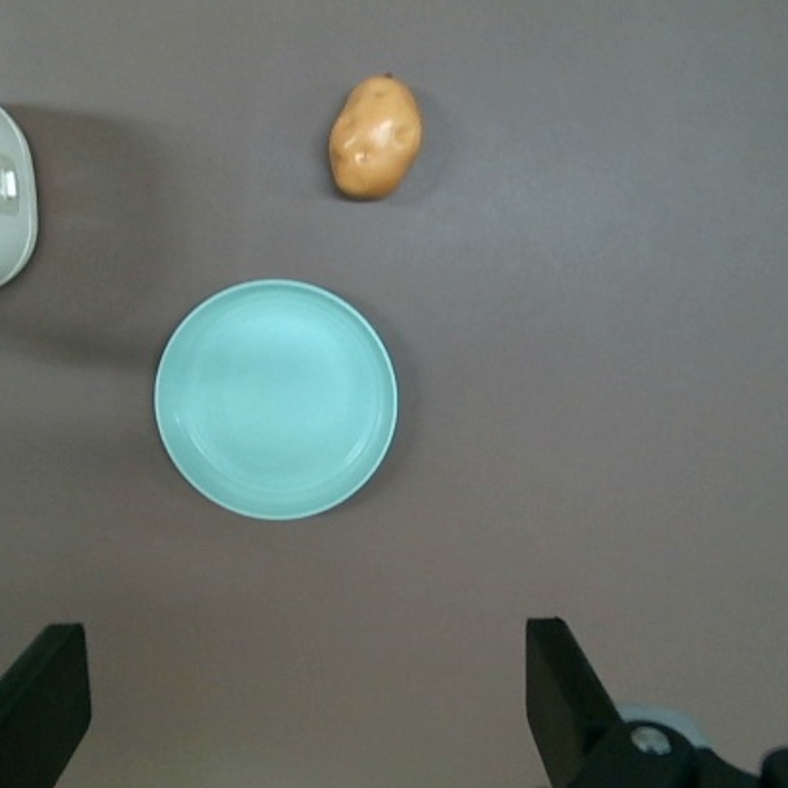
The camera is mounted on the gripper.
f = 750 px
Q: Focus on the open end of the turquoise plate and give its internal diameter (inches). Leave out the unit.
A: 7
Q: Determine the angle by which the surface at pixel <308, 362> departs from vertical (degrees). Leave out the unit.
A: 89
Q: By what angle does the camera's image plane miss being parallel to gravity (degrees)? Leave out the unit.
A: 80
